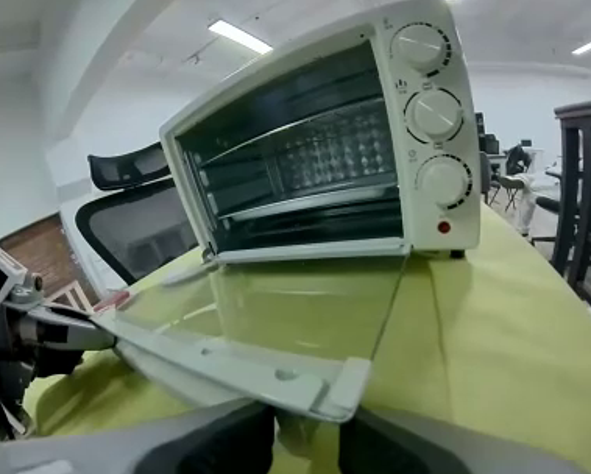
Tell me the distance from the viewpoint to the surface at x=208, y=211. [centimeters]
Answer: 41.4
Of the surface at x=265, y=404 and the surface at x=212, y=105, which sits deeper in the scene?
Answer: surface at x=212, y=105
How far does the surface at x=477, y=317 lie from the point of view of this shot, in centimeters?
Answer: 14.9
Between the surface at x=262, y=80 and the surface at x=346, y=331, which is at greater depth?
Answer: surface at x=262, y=80
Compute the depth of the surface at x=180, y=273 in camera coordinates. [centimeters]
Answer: 46.6
